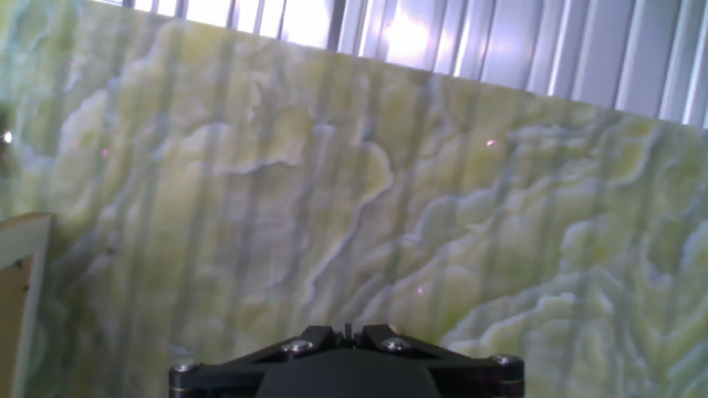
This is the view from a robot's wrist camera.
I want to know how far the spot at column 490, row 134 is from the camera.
41.0 centimetres.
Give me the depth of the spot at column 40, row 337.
39.1 centimetres.
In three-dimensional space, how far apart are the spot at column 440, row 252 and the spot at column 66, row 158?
30.3 centimetres.
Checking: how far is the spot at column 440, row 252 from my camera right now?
41.1 centimetres.
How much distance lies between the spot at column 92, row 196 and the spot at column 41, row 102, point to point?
8.1 centimetres.
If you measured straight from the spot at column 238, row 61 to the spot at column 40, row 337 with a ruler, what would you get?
26.6 centimetres.
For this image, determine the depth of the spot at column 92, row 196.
39.0 centimetres.
